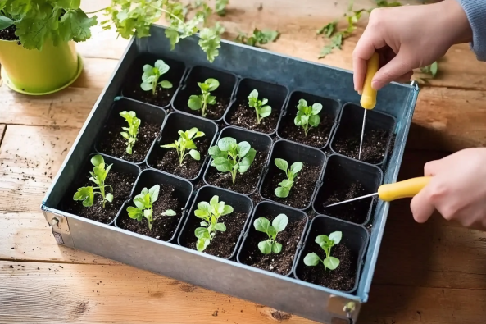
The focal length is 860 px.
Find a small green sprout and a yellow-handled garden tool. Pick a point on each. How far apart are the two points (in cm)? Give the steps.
Small green sprout: pixel (210, 221), depth: about 104.0 cm
Yellow-handled garden tool: pixel (369, 93), depth: about 103.3 cm
Offset in the image plane: about 24.4 cm
Depth offset = 104.0 - 103.3 = 0.7 cm
Total distance = sqrt(offset in the image plane^2 + depth offset^2) = sqrt(24.4^2 + 0.7^2) = 24.4 cm
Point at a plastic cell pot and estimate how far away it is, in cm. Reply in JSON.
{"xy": [84, 179], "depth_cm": 109.1}
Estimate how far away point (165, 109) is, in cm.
115.1
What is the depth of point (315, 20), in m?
1.286
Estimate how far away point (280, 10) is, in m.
1.296
